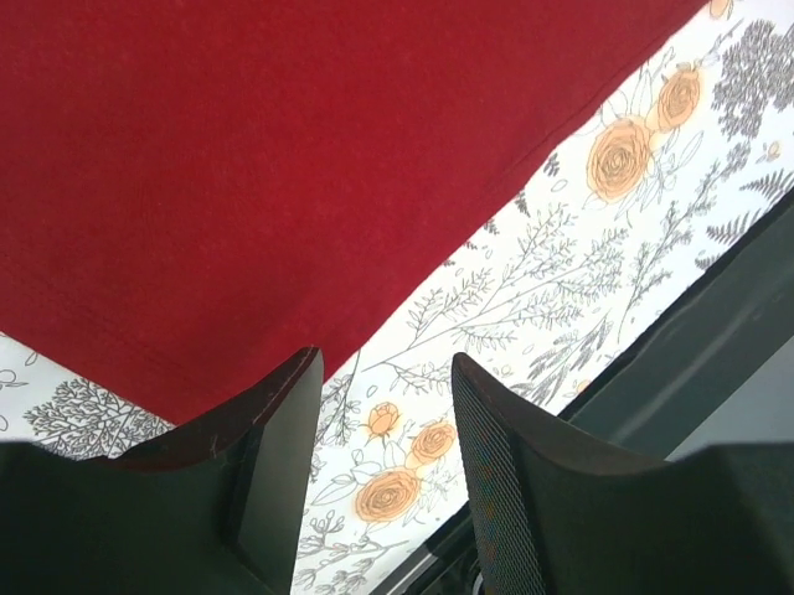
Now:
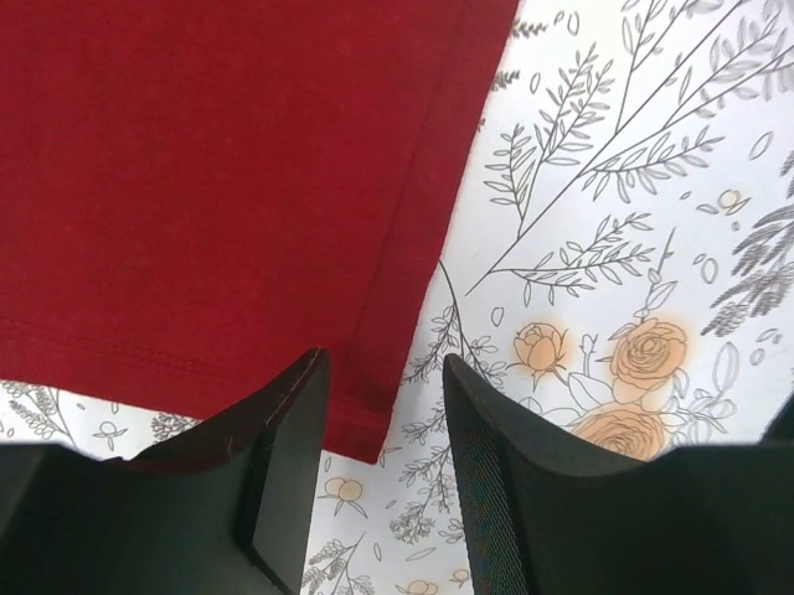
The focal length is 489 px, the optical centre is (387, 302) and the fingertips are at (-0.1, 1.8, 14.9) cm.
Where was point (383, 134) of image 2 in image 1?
[379, 259]
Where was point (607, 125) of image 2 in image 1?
[477, 309]
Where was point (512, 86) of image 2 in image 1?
[449, 267]
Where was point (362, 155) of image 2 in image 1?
[361, 264]
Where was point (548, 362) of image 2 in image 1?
[383, 430]
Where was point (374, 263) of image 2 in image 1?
[326, 330]
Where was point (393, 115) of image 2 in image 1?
[389, 252]
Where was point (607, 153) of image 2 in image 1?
[470, 322]
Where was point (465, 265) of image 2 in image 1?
[372, 353]
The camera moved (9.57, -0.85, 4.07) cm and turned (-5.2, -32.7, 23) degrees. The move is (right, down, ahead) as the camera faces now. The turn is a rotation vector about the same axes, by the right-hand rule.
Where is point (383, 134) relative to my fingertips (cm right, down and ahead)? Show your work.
Match in image 1: (379, 259)
Lens distortion: small
Without the rotation = (379, 259) rotated by (5.2, 32.7, -23) degrees = (651, 148)
Shift in x = 651 − 383 = 268 px
Pixels from centre = 651 − 387 = 264 px
Depth = (focal length × move right − pixels from centre × move ahead) / shift = (489 × 9.57 − 264 × 4.07) / 268 = (4679.73 − 1074.48) / 268 = 3605.25 / 268 = 13.5 cm
Right of the camera = (x − centre x) × depth / focal length = (383 − 387) × 13.5 / 489 = -0.1 cm
Down from the camera = (y − centre y) × depth / focal length = (134 − 302) × 13.5 / 489 = -4.6 cm
Offset = (right, down, depth) − fingertips = (-0.1, -4.6, 13.5) − (-0.1, 1.8, 14.9) = (0.0, -6.4, -1.4) cm
Would closing now pinch that exact spot? no
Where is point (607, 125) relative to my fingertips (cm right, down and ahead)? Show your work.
Match in image 1: (477, 309)
Lens distortion: small
Without the rotation = (477, 309) rotated by (5.2, 32.7, -23) degrees = (819, 141)
Shift in x = 819 − 607 = 212 px
Pixels from centre = 819 − 387 = 432 px
Depth = (focal length × move right − pixels from centre × move ahead) / shift = (489 × 9.57 − 432 × 4.07) / 212 = (4679.73 − 1758.24) / 212 = 2921.49 / 212 = 13.8 cm
Right of the camera = (x − centre x) × depth / focal length = (607 − 387) × 13.8 / 489 = 6.2 cm
Down from the camera = (y − centre y) × depth / focal length = (125 − 302) × 13.8 / 489 = -5.0 cm
Offset = (right, down, depth) − fingertips = (6.2, -5.0, 13.8) − (-0.1, 1.8, 14.9) = (6.3, -6.8, -1.1) cm
Would closing now pinch that exact spot? no
